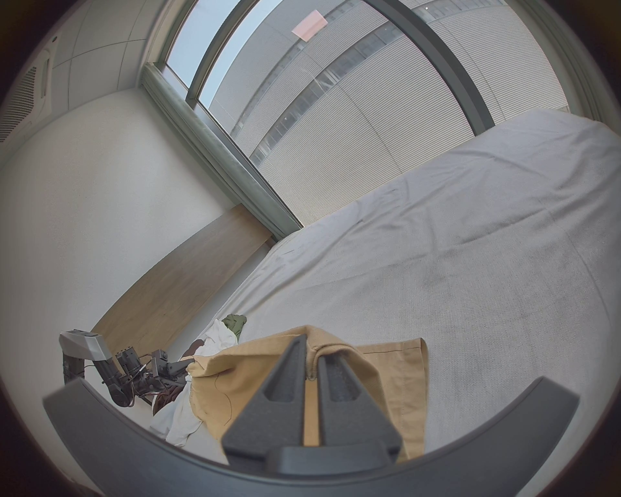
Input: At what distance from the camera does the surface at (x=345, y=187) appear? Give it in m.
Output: It's roughly 1.044 m from the lens.
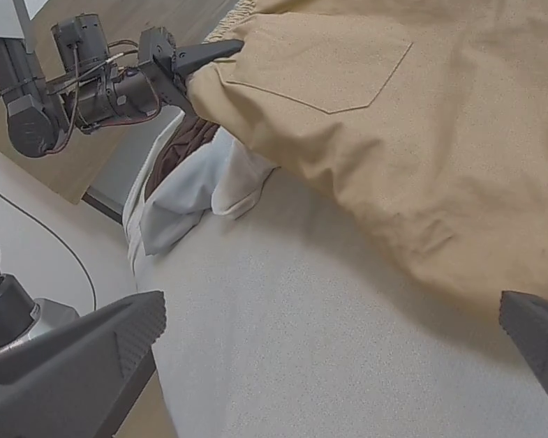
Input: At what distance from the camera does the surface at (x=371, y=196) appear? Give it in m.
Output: It's roughly 0.207 m from the lens.
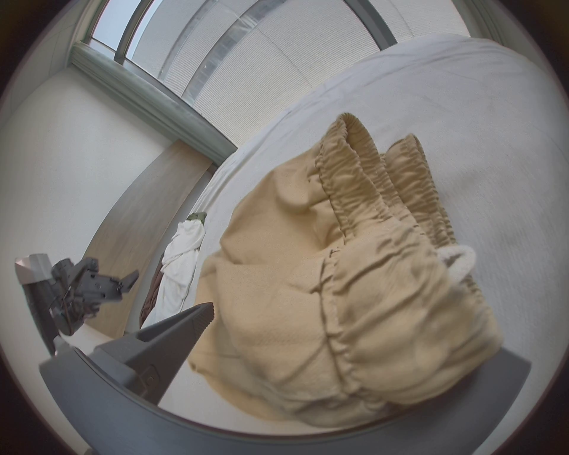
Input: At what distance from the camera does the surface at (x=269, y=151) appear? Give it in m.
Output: It's roughly 0.411 m from the lens.
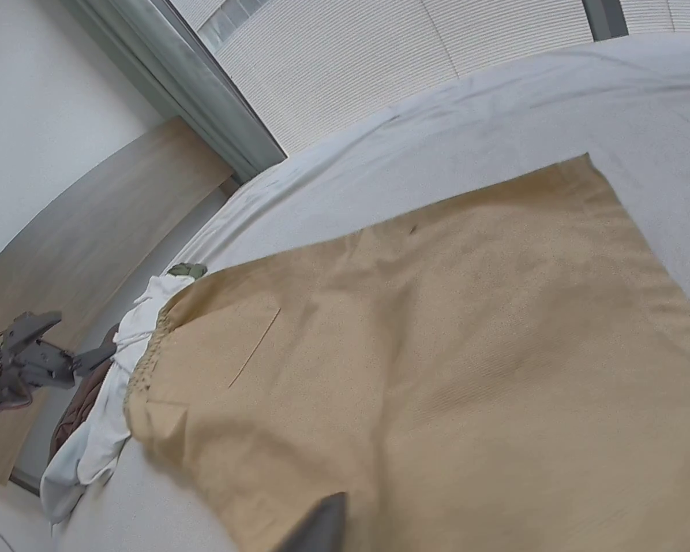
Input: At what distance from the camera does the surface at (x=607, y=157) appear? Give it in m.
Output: It's roughly 0.190 m from the lens.
